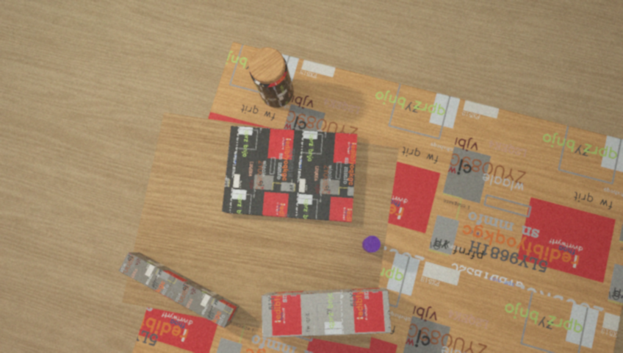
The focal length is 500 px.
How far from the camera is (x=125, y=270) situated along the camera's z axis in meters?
0.829

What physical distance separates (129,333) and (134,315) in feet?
0.174

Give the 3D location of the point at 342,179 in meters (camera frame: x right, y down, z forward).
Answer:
(0.054, 0.004, 0.861)

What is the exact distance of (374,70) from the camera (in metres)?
1.586

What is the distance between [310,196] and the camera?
0.859 m

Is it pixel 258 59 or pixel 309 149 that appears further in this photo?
pixel 309 149

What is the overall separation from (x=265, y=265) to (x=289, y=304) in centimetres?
10.8

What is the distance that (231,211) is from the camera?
863mm

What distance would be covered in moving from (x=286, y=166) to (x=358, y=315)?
27.8cm

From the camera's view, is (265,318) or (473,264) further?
(473,264)

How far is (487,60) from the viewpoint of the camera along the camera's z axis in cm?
157.1

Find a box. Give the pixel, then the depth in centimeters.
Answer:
(179,288), 81.9 centimeters

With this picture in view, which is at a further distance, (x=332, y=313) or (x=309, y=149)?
(x=309, y=149)

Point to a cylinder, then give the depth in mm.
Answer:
(371,244), 796 mm

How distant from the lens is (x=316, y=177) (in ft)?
2.834

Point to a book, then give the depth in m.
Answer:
(290,173), 0.867 m

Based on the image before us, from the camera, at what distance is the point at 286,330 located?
775mm

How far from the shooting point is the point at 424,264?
2.795 ft

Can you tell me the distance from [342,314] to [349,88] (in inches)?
15.69

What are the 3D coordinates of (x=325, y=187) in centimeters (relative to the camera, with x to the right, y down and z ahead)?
(2.5, 2.0, 86.0)
